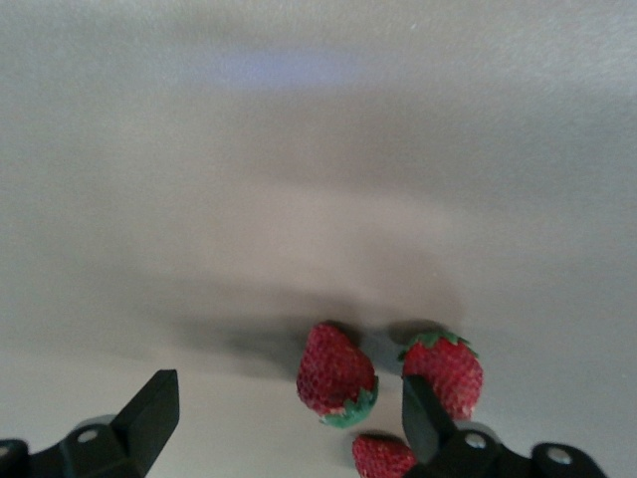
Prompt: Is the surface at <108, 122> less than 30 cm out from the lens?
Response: Yes

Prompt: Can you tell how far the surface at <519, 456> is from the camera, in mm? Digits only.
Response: 104

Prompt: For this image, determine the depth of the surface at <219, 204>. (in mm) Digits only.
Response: 142

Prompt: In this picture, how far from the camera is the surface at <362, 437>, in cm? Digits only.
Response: 18.7

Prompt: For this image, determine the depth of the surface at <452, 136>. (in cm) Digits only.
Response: 12.6

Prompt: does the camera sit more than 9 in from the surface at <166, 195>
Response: No

